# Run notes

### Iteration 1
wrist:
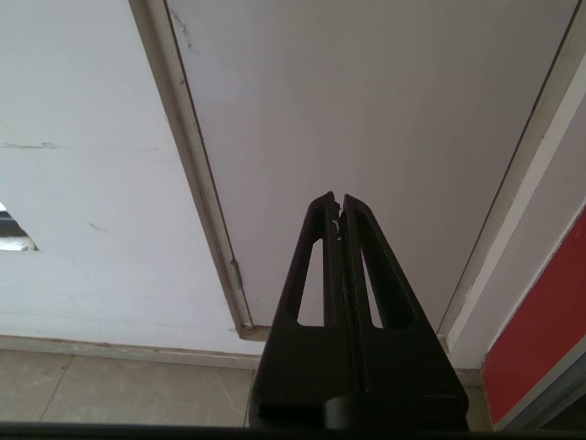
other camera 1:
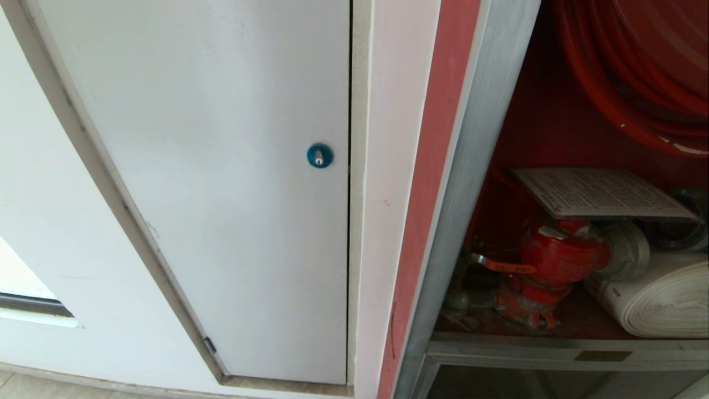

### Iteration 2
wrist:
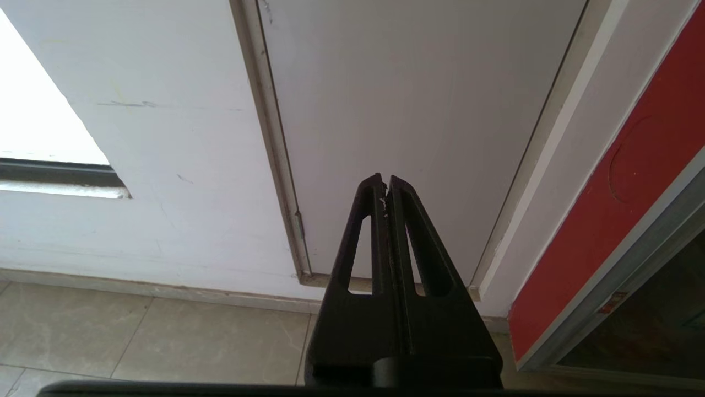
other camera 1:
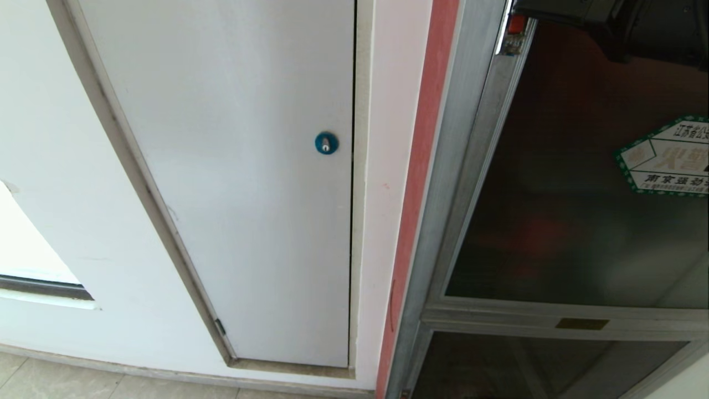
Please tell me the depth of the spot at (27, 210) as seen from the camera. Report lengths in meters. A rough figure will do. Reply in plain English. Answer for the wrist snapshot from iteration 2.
The z-distance from the camera to the spot at (27, 210) is 1.02 m.
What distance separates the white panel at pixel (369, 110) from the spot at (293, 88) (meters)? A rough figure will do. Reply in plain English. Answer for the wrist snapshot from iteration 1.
The real-world distance between the white panel at pixel (369, 110) and the spot at (293, 88) is approximately 0.11 m.
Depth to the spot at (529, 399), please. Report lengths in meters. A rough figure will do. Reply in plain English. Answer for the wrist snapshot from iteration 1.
The z-distance from the camera to the spot at (529, 399) is 0.75 m.
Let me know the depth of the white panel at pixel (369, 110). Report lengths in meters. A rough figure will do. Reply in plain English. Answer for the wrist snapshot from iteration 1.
The camera sees the white panel at pixel (369, 110) at a depth of 0.57 m.
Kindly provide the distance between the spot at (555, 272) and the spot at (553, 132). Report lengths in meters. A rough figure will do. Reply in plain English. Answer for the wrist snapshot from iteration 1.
The distance from the spot at (555, 272) to the spot at (553, 132) is 0.27 m.
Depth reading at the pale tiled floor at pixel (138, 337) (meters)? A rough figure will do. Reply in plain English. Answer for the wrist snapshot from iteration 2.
As far as I can tell, the pale tiled floor at pixel (138, 337) is 1.20 m from the camera.
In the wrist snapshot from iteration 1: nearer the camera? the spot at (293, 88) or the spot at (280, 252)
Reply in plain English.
Of the spot at (280, 252) and the spot at (293, 88), the one nearer the lens is the spot at (293, 88).
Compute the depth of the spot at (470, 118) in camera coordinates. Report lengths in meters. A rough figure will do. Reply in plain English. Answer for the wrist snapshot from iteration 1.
The spot at (470, 118) lies at roughly 0.56 m from the camera.
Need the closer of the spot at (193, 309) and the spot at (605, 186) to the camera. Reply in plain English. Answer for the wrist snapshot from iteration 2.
Of the spot at (193, 309) and the spot at (605, 186), nearest the camera position is the spot at (605, 186).
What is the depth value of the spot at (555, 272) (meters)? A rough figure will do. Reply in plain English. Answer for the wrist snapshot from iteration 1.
Relative to the camera, the spot at (555, 272) sits at a depth of 0.68 m.
